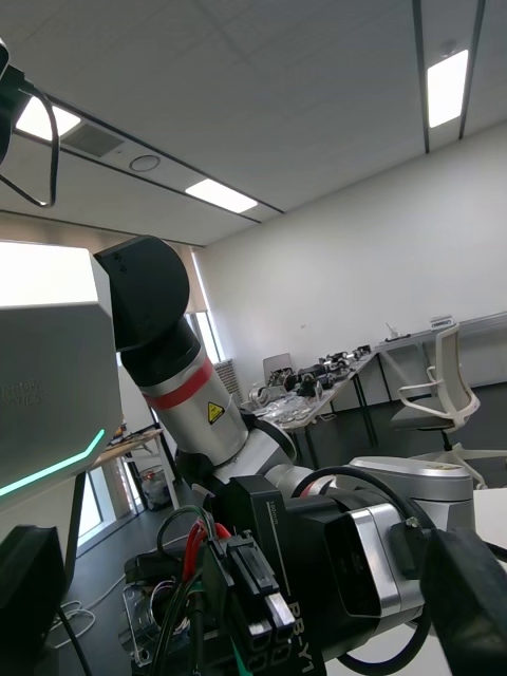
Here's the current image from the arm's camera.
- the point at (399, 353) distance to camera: 4.8m.
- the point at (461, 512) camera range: 0.3m.
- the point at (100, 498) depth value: 3.6m.
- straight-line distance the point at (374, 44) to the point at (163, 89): 1.3m.
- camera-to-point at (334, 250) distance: 4.9m.
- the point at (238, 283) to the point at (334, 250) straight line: 1.3m.
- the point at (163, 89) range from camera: 2.4m.
